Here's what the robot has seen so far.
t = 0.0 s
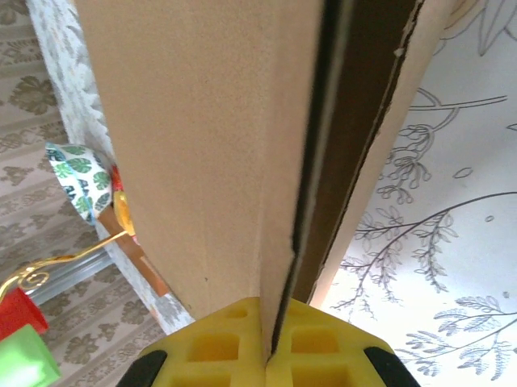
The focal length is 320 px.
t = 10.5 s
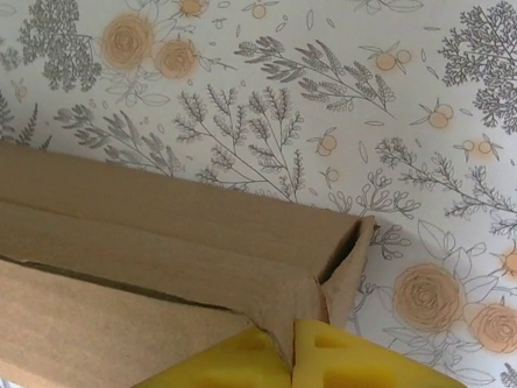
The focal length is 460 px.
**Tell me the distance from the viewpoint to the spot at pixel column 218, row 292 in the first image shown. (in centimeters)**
around 18.1 centimeters

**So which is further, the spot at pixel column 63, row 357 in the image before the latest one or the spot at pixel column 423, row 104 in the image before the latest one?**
the spot at pixel column 63, row 357 in the image before the latest one

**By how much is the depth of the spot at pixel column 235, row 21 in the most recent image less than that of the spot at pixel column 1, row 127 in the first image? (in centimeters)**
18.5 centimeters

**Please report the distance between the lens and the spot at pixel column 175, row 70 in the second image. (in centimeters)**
around 30.9 centimeters

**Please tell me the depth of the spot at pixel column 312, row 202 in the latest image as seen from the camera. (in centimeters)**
around 28.1 centimeters

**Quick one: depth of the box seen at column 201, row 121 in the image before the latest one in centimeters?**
around 12.3 centimeters

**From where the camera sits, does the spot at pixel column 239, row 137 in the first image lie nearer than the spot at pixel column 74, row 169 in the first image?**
yes

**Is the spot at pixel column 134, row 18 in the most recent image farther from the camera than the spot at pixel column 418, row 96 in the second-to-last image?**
yes

